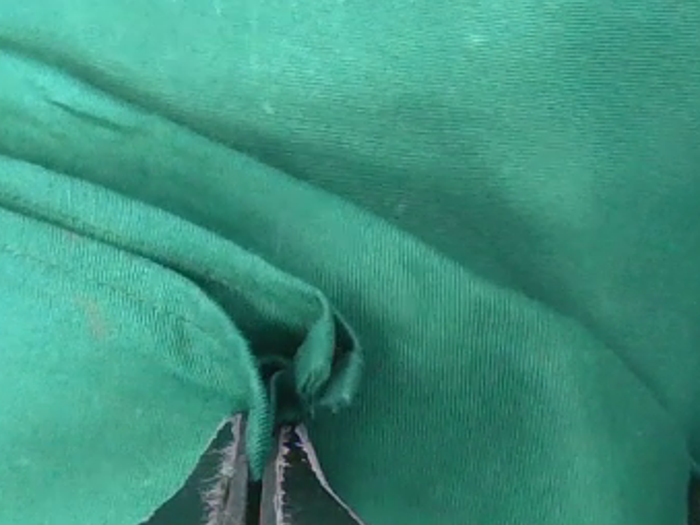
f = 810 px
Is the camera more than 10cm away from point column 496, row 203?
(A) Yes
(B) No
(A)
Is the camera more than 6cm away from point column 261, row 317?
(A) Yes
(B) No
(A)
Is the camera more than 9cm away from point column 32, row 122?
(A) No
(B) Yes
(B)
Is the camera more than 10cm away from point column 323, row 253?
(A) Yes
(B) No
(A)
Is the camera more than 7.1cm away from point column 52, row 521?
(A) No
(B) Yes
(B)
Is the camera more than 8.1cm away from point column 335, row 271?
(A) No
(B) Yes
(B)
